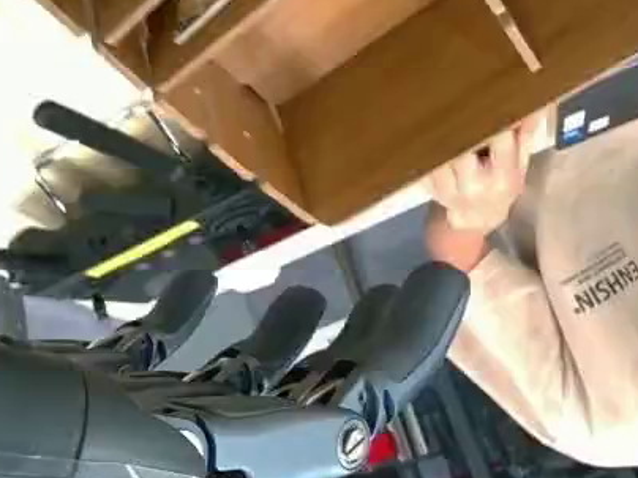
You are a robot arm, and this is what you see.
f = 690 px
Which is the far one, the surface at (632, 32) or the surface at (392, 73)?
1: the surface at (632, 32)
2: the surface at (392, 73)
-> 2
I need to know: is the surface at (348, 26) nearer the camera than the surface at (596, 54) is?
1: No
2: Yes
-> 1
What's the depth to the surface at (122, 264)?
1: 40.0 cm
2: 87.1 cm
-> 1
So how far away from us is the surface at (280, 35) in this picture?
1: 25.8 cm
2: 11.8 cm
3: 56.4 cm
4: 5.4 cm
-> 1
